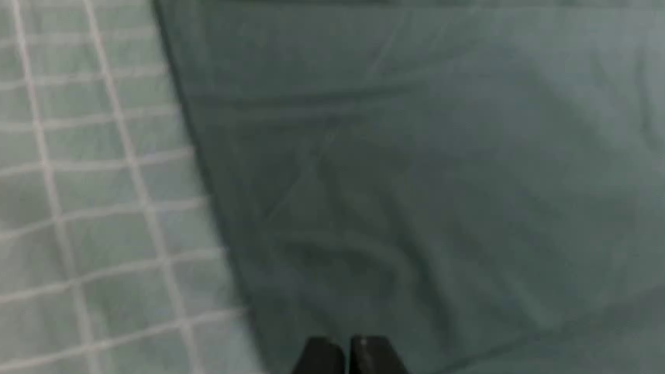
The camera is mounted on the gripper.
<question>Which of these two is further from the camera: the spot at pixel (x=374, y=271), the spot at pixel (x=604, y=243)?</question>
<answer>The farther one is the spot at pixel (x=604, y=243).</answer>
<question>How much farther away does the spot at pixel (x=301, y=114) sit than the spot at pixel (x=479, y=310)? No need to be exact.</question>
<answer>Roughly 8 centimetres.</answer>
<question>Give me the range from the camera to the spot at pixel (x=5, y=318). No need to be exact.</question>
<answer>Maybe 35 centimetres.</answer>
